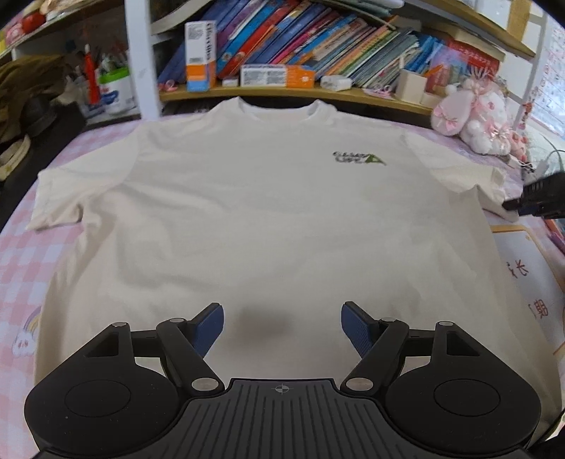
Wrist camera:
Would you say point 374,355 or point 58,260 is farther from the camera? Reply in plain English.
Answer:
Point 58,260 sits farther back.
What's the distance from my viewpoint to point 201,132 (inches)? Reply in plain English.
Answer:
The depth is 15.1 in.
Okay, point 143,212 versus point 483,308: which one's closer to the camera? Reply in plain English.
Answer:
Looks like point 483,308.
